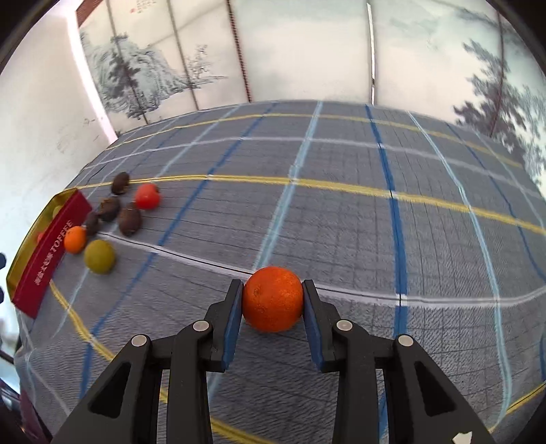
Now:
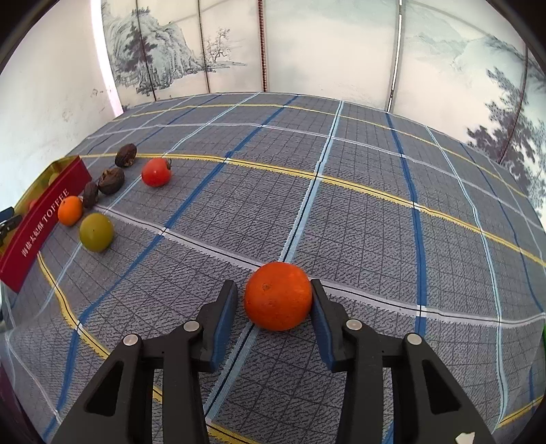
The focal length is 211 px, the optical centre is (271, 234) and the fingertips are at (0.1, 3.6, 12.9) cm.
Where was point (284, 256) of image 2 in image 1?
[260, 260]
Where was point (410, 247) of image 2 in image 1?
[387, 236]
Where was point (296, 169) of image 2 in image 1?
[272, 176]
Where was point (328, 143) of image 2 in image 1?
[304, 145]
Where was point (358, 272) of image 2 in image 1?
[331, 267]
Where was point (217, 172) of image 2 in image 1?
[201, 189]
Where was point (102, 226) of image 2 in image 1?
[104, 250]
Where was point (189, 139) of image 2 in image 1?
[176, 161]
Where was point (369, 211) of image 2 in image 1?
[344, 206]
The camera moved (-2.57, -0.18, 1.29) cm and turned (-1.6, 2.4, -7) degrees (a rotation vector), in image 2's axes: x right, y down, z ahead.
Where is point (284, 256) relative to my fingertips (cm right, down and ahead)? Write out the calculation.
Match in image 1: (260, 260)
Lens distortion: small
Corrected for the turn = (260, 260) rotated by (1.6, -2.4, 7) degrees = (248, 252)
Parallax in x = 248 - 284 = -36 px
Pixels from centre = 248 - 271 = -23 px
Depth = (focal length * move right - pixels from centre * move ahead) / parallax = (211 * (-2.57) - (-23) * 1.29) / (-36) = (-542.27 - (-29.67)) / (-36) = -512.6 / (-36) = 14.2 cm
Right of the camera = (x - centre x) * depth / focal length = (284 - 271) * 14.2 / 211 = 0.9 cm
Down from the camera = (y - centre y) * depth / focal length = (256 - 234) * 14.2 / 211 = 1.5 cm
From the fingertips = (right, down, depth) - fingertips = (0.9, 1.5, 14.2) - (0.1, 3.6, 12.9) = (0.8, -2.1, 1.3) cm
Would the fingertips close on that exact spot? no
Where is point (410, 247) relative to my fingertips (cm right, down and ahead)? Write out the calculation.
Match in image 1: (387, 236)
Lens distortion: too large to triangulate
Depth by eye: about 14.5 cm
Right of the camera: about 11.3 cm
Down from the camera: about 1.1 cm
From the fingertips = (right, down, depth) - fingertips = (11.3, 1.1, 14.5) - (0.1, 3.6, 12.9) = (11.2, -2.5, 1.6) cm
Would the fingertips close on that exact spot? no
